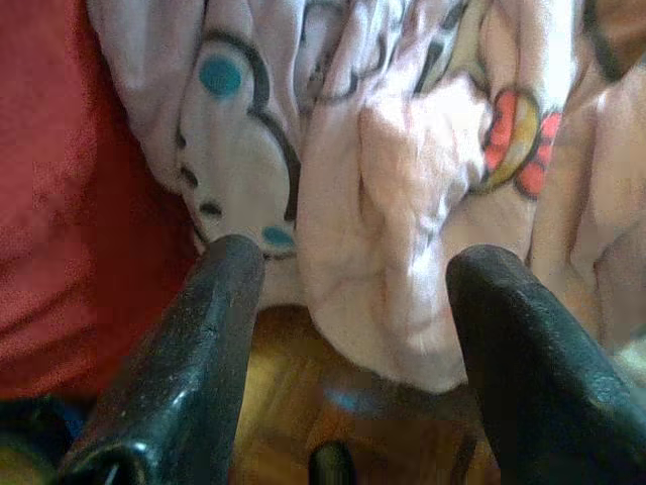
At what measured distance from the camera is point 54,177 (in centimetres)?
27.0

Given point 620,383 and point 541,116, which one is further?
point 541,116

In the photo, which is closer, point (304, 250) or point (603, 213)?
point (603, 213)

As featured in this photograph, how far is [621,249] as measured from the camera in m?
0.230

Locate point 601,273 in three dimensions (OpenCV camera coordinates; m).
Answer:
(0.164, 0.018, 0.237)

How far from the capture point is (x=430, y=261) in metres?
0.262

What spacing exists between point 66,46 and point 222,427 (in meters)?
0.264

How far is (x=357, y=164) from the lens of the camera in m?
0.257

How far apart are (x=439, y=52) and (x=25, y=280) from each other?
0.329 meters

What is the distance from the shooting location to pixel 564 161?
247 mm

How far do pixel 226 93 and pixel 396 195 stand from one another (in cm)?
13.2

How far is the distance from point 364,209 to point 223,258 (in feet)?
0.583

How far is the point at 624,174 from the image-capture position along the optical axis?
233 millimetres

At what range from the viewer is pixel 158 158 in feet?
1.039

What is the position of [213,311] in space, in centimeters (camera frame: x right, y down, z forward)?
(-1.8, 1.2, 6.9)

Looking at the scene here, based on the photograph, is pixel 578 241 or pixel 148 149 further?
pixel 148 149

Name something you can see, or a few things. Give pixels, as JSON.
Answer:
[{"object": "wooden floor", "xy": [323, 404]}]

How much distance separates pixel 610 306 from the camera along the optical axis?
0.237 metres
